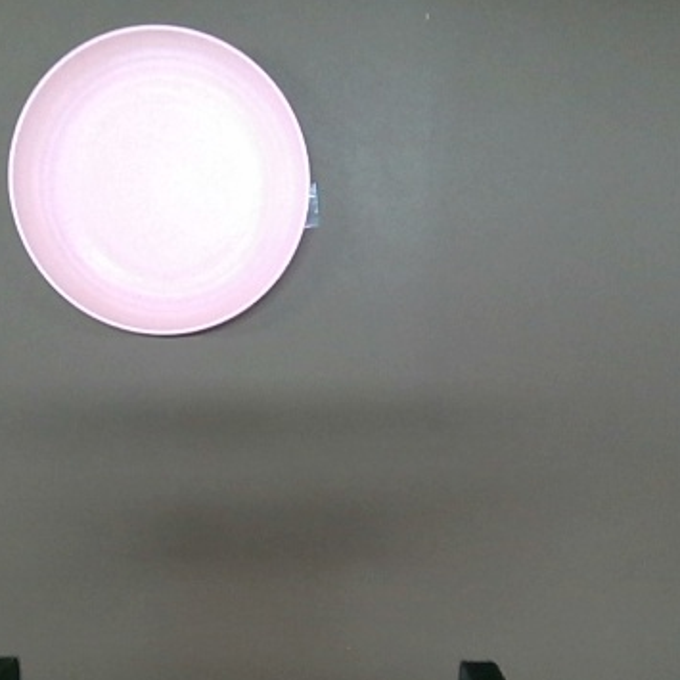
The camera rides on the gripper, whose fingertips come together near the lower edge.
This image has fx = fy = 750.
To aim at the pink plate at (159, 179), where should the TCP go, across and up or down?
=> Left: 7.8 centimeters / up: 17.9 centimeters
How far ahead along the tool axis is the pink plate from the TCP?
=> Around 35.7 centimeters
